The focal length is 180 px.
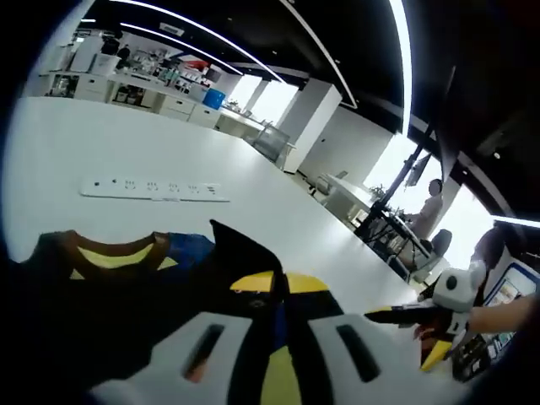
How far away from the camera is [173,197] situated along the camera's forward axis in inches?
10.44

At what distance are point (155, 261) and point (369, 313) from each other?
11.91 inches

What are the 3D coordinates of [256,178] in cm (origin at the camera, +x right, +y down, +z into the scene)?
(-7.0, -5.9, 56.7)

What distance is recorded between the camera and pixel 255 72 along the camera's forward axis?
5568 millimetres

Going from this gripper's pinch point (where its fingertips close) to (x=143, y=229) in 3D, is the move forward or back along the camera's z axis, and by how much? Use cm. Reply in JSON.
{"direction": "forward", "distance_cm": 5.2}

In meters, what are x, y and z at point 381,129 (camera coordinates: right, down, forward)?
(2.912, -1.888, 4.098)

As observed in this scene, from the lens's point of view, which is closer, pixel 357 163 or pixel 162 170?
pixel 162 170

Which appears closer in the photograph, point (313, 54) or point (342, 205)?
point (342, 205)

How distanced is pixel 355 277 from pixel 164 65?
6.38 m

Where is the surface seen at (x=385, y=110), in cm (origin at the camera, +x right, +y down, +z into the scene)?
(278.1, -222.7, 358.6)

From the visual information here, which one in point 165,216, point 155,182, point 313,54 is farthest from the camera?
point 313,54

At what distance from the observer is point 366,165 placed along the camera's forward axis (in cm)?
433.2

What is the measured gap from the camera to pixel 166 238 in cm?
18.0

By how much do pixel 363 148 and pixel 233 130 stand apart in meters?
3.54

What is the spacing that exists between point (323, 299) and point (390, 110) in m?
4.81

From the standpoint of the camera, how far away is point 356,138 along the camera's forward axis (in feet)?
14.74

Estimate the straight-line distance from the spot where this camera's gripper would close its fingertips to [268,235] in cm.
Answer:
21.0

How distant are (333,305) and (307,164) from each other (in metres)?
5.27

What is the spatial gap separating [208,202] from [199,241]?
0.12 m

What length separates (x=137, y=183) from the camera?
0.23m

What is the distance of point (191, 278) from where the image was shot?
0.16 meters

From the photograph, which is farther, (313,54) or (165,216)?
(313,54)

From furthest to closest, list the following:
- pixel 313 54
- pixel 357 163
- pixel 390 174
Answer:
1. pixel 357 163
2. pixel 390 174
3. pixel 313 54

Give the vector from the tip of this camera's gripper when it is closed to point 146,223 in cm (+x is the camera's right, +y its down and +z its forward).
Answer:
(-17.3, -1.5, 6.3)

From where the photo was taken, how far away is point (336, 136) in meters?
4.79

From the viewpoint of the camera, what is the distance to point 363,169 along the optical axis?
4378 millimetres

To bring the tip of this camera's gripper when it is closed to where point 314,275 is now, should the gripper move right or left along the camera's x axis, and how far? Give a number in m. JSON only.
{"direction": "right", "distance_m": 0.069}
